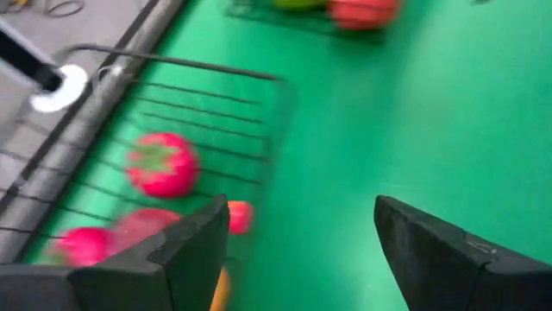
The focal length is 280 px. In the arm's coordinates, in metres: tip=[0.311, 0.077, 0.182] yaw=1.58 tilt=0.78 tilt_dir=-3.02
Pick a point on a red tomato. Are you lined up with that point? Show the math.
Red tomato: at (161, 164)
Going straight down, the gripper lands at: (309, 253)
Offset right in the picture ≈ -0.133 m
Offset up in the picture ≈ 0.074 m
Picture right, in the arm's axes = (cos(yaw), sin(yaw)) = (cos(1.58), sin(1.58)) = (-0.009, 1.000)
Picture up, in the arm's axes = (-sin(yaw), cos(yaw)) = (-1.000, -0.009)
Move = offset right · picture right + offset up · picture up = -0.133 · (-0.009, 1.000) + 0.074 · (-1.000, -0.009) = (-0.073, -0.134) m
Target = tip + move = (0.311, 0.077) + (-0.073, -0.134) = (0.238, -0.057) m
Distance to move = √((-0.073)² + (-0.134)²) = 0.153 m
Lined up (within 0.02 m)? 0.153 ≥ 0.02, so no
